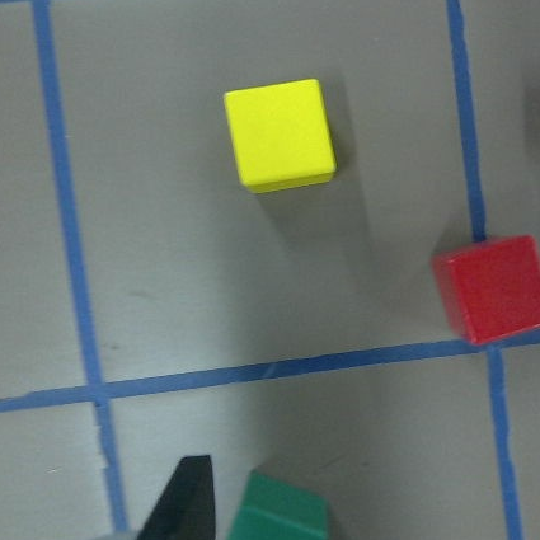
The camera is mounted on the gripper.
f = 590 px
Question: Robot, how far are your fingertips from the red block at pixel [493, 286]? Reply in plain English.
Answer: Straight-line range from the fingertips to the red block at pixel [493, 286]: 170 millimeters.

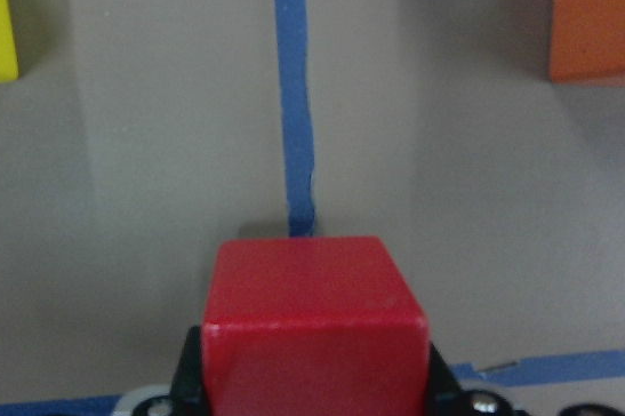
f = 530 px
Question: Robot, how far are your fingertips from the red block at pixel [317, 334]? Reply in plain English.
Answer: Straight-line range from the fingertips to the red block at pixel [317, 334]: 48 millimeters.

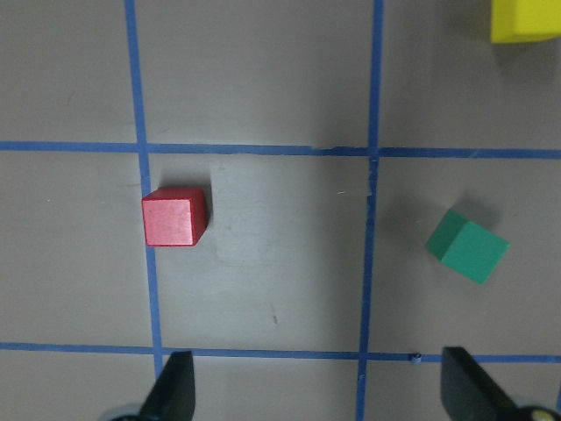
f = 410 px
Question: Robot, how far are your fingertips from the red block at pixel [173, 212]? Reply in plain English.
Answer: Straight-line range from the fingertips to the red block at pixel [173, 212]: 255 millimeters.

